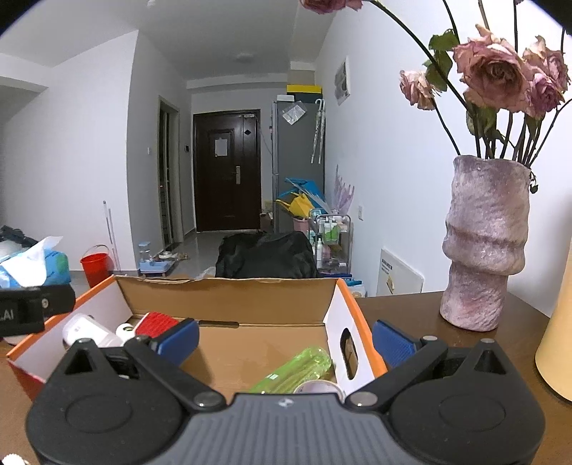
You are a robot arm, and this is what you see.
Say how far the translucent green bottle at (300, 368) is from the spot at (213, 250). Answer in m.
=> 3.322 m
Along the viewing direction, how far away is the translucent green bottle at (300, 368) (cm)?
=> 23.6 cm
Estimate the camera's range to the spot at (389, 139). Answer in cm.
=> 115.3 cm
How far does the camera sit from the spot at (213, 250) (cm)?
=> 340.5 cm
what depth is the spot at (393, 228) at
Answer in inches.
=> 47.6 in
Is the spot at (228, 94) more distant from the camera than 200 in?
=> nope
